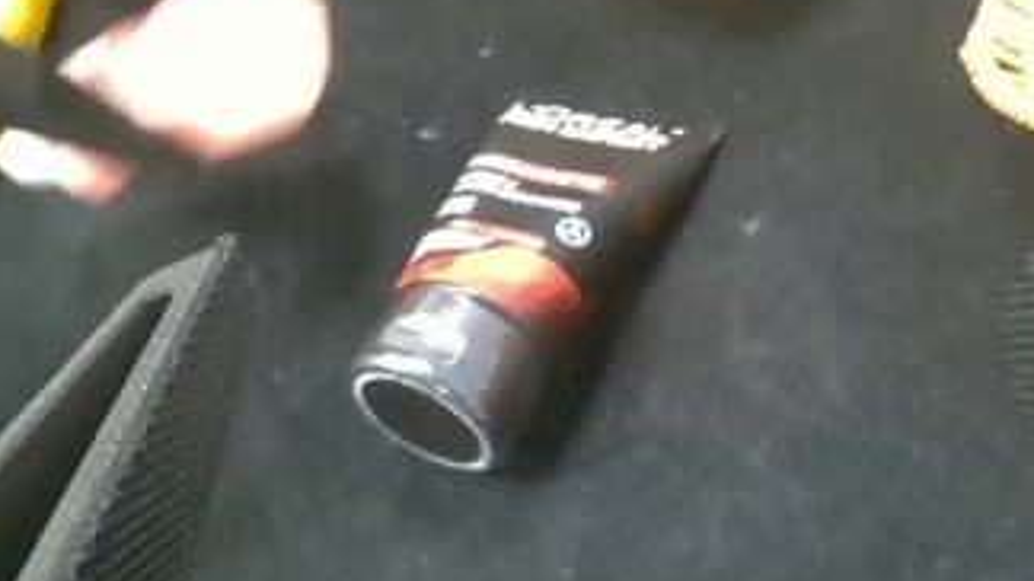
the tube z distance from camera = 30.0 cm
the tube width = 5.4 cm
the tube max extent = 12.1 cm
